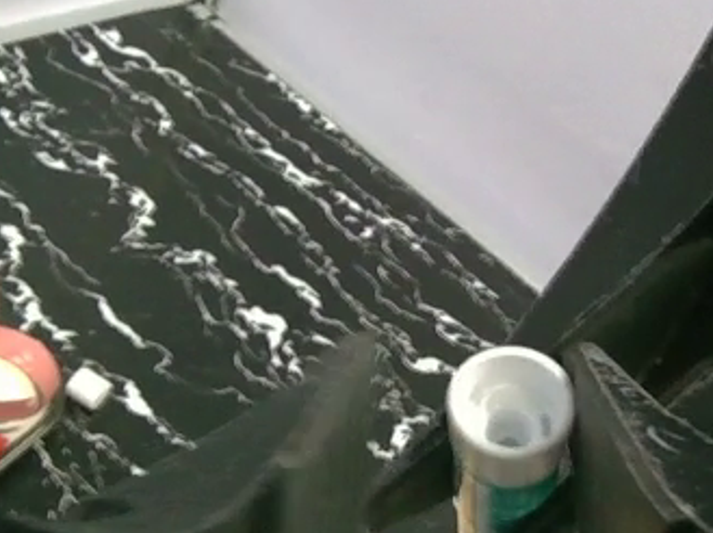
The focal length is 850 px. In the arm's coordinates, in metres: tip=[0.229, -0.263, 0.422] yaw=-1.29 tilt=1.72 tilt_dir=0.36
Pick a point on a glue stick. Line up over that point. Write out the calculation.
Glue stick: at (508, 412)
Spot straight below the gripper: (419, 430)
Offset right in the image ≈ 0.003 m
Offset up in the image ≈ -0.016 m, ignoring height (the point only appears above the landing spot because of the viewpoint)
Image right, in the arm's axes = (cos(yaw), sin(yaw)) = (cos(-1.29), sin(-1.29)) = (0.277, -0.961)
Image up, in the arm's axes = (-sin(yaw), cos(yaw)) = (0.961, 0.277)
Move = offset right * image right + offset up * image up = 0.003 * (0.277, -0.961) + (-0.016) * (0.961, 0.277) = (-0.015, -0.007) m
Goal = tip + move = (0.229, -0.263) + (-0.015, -0.007) = (0.214, -0.270) m
Length of the move = sqrt((-0.015)^2 + (-0.007)^2) = 0.017 m
Lined up before moving (within 0.02 m)? 0.017 < 0.02, so yes
